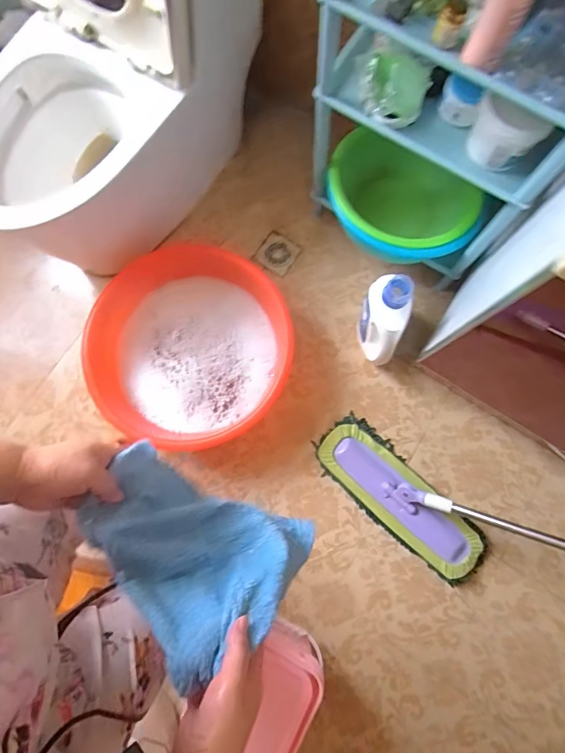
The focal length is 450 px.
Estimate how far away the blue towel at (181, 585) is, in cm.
50.6
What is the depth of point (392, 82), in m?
0.805
